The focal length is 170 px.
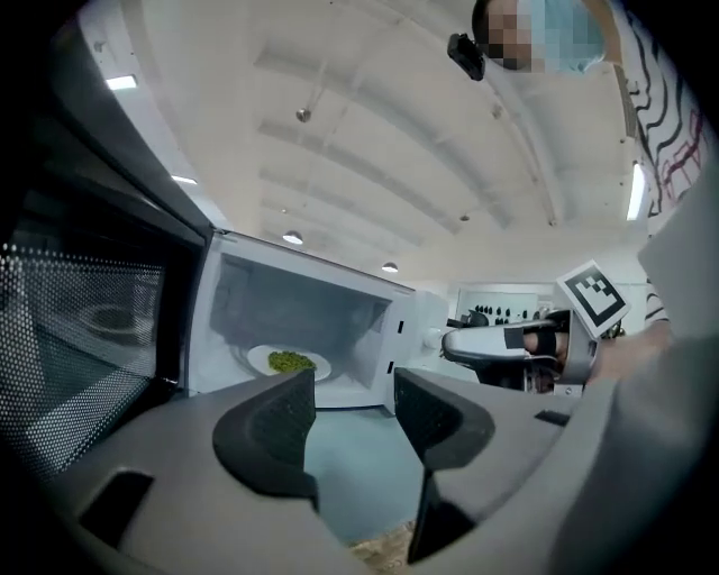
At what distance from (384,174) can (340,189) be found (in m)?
1.099

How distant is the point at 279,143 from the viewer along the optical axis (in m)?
2.461

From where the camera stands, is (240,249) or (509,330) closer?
(509,330)

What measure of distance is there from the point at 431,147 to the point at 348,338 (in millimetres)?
3207

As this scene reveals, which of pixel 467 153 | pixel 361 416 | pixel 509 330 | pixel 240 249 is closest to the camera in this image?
pixel 509 330

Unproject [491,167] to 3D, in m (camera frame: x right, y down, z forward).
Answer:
(2.244, -2.031, 2.097)

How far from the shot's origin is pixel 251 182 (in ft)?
10.614

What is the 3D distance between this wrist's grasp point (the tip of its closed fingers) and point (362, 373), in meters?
0.246

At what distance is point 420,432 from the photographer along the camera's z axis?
7.6 centimetres

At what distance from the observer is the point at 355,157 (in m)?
2.767

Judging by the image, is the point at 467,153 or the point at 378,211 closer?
the point at 467,153

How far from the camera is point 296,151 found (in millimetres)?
2649

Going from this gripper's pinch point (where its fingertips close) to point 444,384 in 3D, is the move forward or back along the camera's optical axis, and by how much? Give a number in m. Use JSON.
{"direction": "back", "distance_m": 0.033}

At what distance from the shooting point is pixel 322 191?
3742mm

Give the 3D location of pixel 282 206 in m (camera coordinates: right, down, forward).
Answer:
(-2.187, -2.321, 4.352)

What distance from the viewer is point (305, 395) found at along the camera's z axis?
0.093m

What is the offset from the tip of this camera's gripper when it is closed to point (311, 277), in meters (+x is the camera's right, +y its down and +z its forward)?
(-0.077, -0.067, 0.132)

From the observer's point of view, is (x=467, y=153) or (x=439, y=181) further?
(x=439, y=181)

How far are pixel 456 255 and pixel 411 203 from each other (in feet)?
7.005

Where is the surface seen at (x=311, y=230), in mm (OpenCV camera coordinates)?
(-1486, -1771, 5081)

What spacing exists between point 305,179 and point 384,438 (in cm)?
435.3

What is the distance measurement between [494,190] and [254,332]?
4.131 metres

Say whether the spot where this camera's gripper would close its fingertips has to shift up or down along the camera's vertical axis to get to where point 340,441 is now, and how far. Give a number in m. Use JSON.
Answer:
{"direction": "down", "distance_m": 0.173}

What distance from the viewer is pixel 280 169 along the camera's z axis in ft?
10.193

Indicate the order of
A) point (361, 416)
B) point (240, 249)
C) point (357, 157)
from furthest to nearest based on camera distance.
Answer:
point (357, 157) → point (361, 416) → point (240, 249)

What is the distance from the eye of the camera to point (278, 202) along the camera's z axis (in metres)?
4.216

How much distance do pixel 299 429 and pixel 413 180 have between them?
387.3 cm
